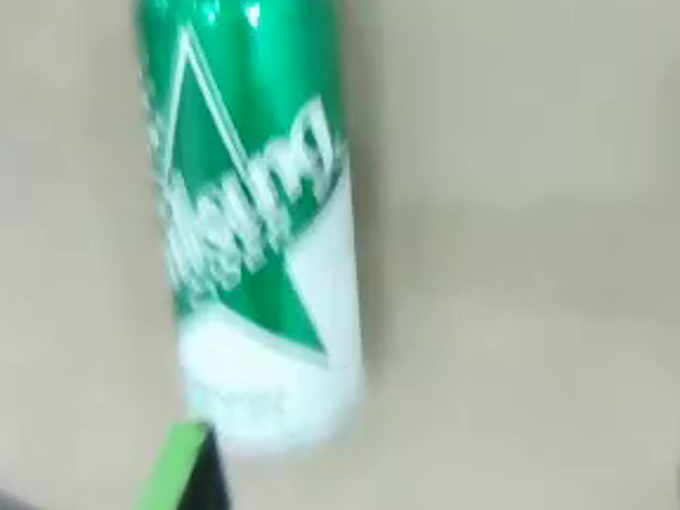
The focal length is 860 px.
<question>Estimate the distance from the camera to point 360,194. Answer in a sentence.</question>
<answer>It's about 262 mm away.</answer>
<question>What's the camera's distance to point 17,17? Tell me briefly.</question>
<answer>293 mm or so.</answer>
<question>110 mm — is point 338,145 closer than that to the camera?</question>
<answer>no</answer>
